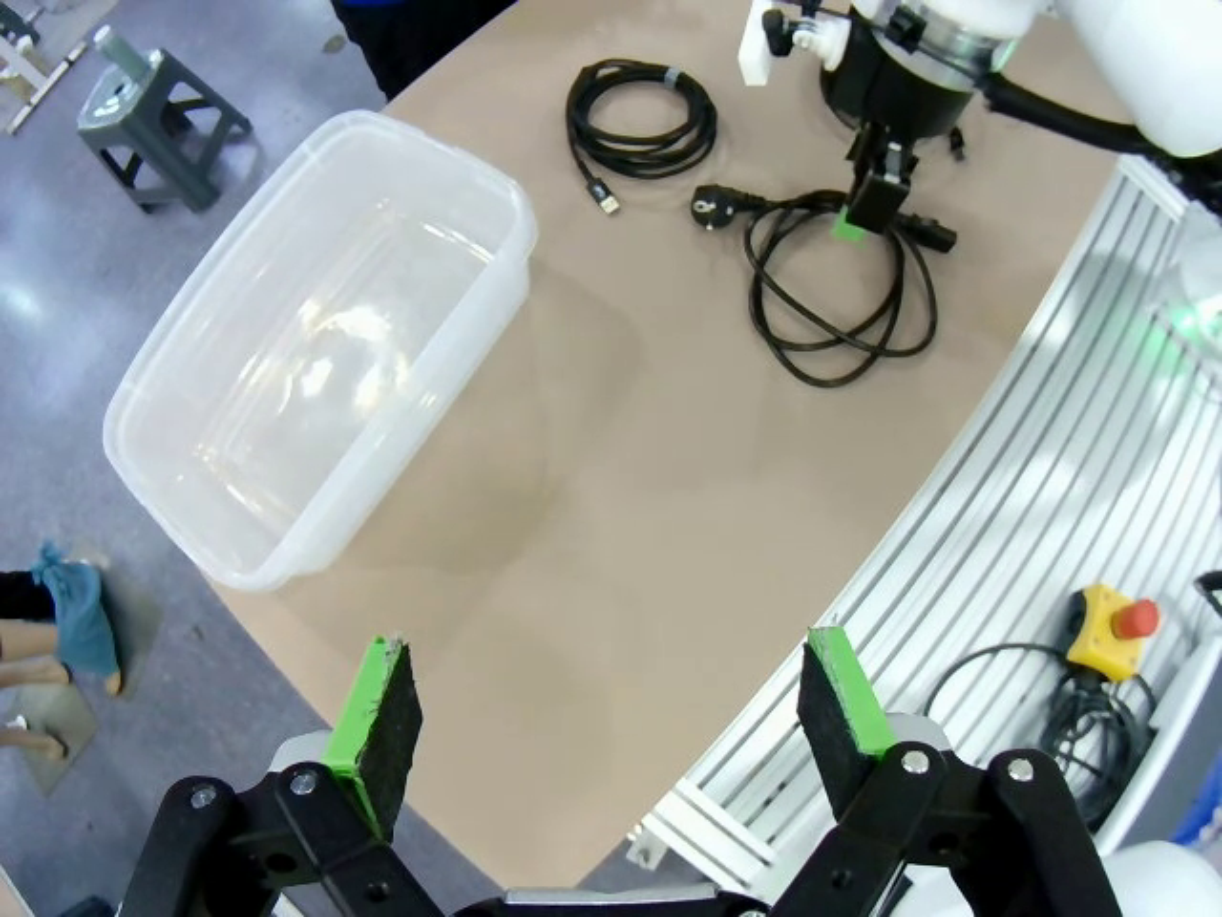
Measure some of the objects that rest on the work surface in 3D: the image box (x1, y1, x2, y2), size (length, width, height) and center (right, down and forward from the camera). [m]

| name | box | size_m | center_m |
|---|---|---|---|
| clear plastic container | [103, 113, 537, 590] | [0.331, 0.227, 0.114] | [-0.221, -0.086, 0.489] |

